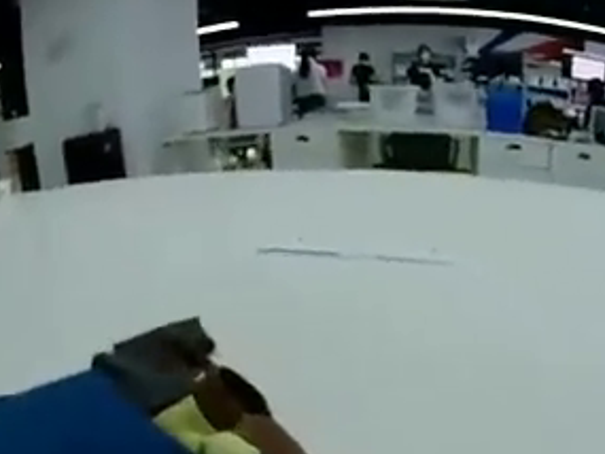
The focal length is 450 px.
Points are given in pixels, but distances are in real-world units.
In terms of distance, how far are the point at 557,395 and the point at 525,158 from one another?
85.61 inches

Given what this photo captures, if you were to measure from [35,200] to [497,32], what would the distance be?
22.193 feet

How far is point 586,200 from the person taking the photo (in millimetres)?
903

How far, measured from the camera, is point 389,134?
11.142 ft

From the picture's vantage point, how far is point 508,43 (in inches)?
239.10

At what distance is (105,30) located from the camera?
269.8cm

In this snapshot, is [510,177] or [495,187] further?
[510,177]

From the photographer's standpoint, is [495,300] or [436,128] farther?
[436,128]

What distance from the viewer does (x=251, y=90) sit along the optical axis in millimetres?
2635

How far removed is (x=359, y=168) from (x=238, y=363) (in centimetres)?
266.3

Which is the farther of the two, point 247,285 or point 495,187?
point 495,187

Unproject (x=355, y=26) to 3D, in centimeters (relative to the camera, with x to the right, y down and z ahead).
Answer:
(78.3, -327.6, 671.6)

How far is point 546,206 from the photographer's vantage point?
842mm

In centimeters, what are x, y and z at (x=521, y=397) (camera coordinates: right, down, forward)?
(17.5, 12.9, 30.8)

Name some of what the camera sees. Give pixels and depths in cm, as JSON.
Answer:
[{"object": "white table", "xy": [550, 370], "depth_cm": 33.6}]

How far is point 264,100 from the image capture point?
2645 mm

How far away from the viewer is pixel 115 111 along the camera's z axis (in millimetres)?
2852

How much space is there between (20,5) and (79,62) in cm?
93.3
